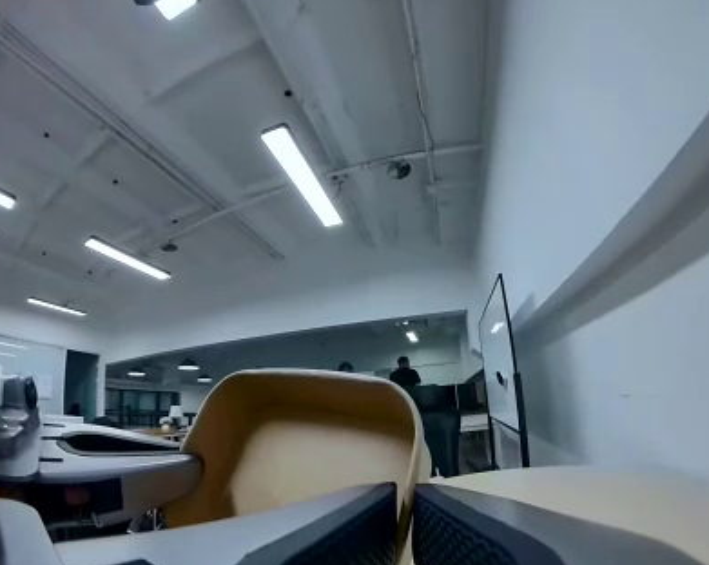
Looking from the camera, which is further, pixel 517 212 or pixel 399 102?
pixel 399 102

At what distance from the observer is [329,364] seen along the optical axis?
589.9 cm

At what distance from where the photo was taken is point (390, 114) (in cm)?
227.4

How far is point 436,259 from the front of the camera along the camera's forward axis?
3.758 meters

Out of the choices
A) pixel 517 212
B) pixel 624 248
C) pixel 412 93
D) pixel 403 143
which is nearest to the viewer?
pixel 624 248

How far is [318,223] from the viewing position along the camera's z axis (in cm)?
384.8

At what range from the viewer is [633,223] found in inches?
21.18

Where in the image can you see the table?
(660, 522)

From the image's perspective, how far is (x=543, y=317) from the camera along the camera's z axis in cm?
143.9

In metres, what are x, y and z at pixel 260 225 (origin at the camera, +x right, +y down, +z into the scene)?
(-1.286, -0.794, 3.806)

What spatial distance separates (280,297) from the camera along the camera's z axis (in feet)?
13.733

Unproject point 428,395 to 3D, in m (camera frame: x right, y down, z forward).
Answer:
(0.453, 0.704, 1.548)

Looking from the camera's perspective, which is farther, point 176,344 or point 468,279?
point 176,344

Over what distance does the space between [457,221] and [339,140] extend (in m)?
1.748

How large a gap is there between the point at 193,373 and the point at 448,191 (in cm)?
611.0

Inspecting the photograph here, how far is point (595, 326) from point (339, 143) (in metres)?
2.482

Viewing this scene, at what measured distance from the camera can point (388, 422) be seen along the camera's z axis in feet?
0.471

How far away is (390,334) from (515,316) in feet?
13.749
